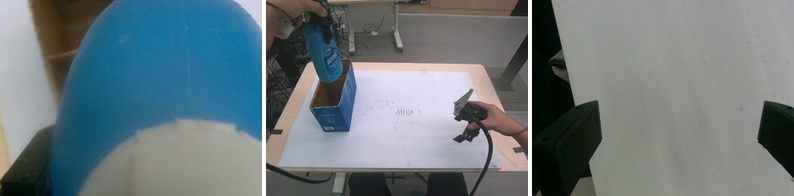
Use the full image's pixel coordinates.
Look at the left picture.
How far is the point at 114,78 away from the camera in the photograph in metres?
0.07

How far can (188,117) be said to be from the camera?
6.4 centimetres

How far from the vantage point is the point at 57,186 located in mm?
74

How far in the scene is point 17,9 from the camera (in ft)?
1.60

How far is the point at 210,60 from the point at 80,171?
0.04m

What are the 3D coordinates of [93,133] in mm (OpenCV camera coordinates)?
(-8, 8, 69)

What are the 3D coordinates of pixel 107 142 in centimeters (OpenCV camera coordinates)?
(-0.5, 0.9, 6.6)

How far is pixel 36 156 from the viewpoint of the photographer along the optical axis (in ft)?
0.27

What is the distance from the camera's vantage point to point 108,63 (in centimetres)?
7.4

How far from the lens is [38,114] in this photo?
484 mm

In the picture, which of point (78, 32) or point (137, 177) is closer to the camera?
point (137, 177)

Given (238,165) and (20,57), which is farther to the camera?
(20,57)

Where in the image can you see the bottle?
[169,80]

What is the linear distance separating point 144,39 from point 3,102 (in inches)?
18.02

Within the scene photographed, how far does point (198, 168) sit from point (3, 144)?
19.33 inches

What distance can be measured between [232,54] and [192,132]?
0.02 meters

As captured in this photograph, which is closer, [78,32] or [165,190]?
[165,190]

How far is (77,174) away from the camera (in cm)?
6.9
